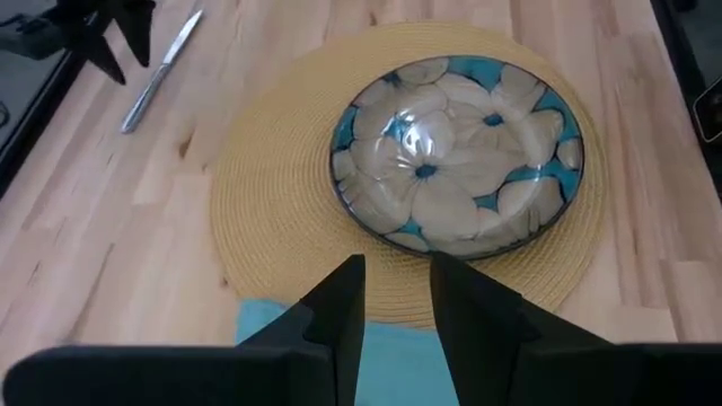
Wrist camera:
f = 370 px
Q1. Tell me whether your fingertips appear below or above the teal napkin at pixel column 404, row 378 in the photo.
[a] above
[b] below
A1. [a] above

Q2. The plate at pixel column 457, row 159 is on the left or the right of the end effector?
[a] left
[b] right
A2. [b] right

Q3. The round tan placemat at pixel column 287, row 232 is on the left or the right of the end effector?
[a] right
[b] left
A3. [b] left

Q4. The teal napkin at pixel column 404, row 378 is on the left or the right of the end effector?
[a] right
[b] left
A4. [a] right

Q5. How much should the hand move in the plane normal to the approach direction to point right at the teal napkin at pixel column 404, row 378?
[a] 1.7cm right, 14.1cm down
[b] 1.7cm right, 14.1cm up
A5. [a] 1.7cm right, 14.1cm down

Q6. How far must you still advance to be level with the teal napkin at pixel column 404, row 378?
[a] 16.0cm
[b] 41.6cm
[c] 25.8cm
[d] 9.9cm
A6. [d] 9.9cm

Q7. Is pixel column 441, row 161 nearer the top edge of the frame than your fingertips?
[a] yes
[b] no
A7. [a] yes

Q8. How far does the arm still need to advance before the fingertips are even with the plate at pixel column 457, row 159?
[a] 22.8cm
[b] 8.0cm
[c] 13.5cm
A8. [a] 22.8cm

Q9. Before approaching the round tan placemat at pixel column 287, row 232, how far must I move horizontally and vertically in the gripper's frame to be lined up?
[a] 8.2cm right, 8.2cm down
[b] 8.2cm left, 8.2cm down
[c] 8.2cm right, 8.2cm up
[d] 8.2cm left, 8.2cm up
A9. [b] 8.2cm left, 8.2cm down

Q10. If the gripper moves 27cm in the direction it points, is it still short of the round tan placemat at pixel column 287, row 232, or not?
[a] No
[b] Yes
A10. [a] No

